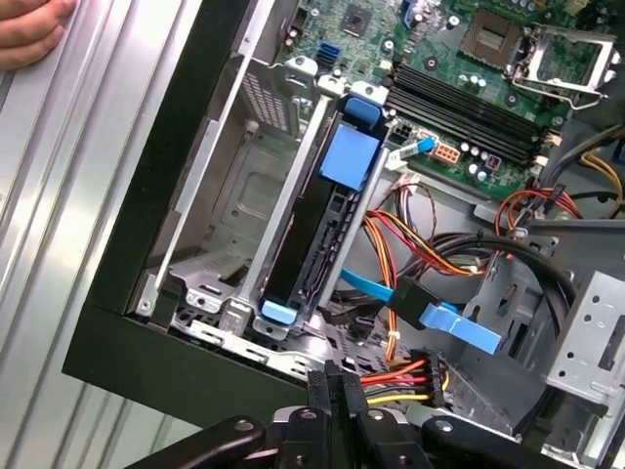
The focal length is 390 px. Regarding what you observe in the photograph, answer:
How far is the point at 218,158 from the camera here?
28.1cm

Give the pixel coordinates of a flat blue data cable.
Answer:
[430, 315]

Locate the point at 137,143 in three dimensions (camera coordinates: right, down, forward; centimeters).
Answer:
(-15.5, -8.5, 33.9)

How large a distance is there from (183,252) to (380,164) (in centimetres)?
15.6

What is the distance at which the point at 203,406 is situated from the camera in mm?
175

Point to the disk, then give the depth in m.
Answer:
[322,225], 0.190 m

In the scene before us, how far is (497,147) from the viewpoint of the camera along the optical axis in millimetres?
320

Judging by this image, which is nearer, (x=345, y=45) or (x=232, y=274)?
(x=232, y=274)

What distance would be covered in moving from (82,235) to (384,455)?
13.51 inches

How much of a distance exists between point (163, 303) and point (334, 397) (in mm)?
90

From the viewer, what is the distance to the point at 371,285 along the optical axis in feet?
0.761

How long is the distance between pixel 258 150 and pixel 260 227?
0.066 m

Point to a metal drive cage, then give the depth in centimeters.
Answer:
(245, 195), 33.9 centimeters

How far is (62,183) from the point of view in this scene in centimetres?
34.0

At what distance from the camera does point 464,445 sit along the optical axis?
0.320 ft

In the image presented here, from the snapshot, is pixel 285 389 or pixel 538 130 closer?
pixel 285 389

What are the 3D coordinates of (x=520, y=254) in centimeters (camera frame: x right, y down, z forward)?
(14.6, 1.0, 27.0)

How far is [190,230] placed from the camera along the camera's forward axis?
0.274 m

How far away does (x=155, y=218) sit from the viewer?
0.169 metres

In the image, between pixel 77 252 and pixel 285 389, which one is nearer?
pixel 285 389
